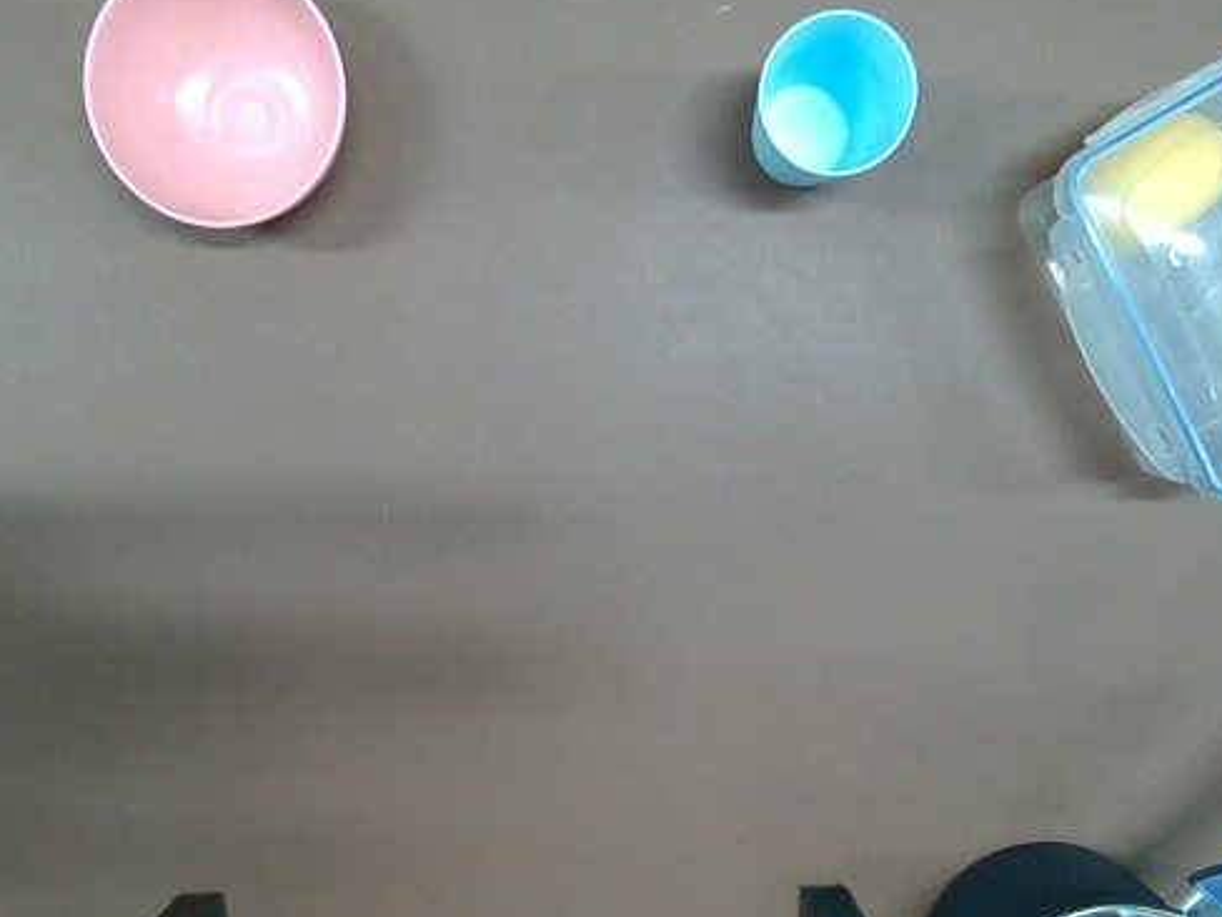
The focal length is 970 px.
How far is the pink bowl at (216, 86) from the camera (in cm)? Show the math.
Actual size ~ 13.2 cm
Edges: (83, 87), (344, 87)
Size in pixels = 344 - 83 = 261 px
Depth = focal length * actual size / size in pixels = 970 * 13.2 / 261 = 49.1 cm
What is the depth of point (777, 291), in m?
0.56
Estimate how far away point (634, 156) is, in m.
0.55
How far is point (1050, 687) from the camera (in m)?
0.60
